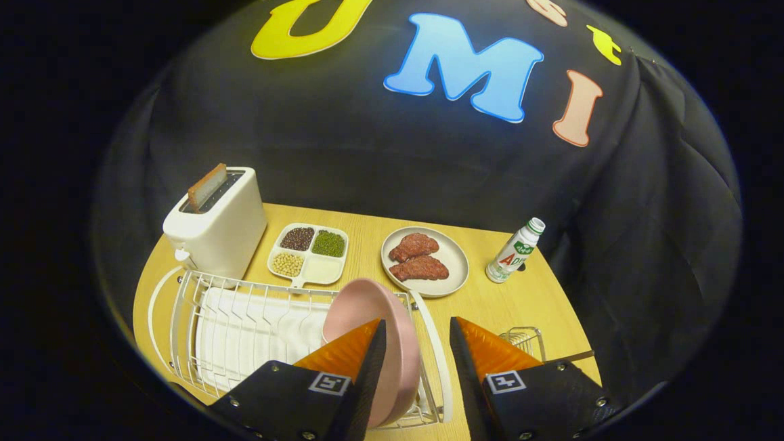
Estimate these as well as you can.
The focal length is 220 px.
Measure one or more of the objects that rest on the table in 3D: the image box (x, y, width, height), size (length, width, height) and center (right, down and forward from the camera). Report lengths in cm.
white divided tray: [267, 223, 82, 65]; [16.3, 12.1, 1.9]; [-17.5, 8.8, 40.0] cm

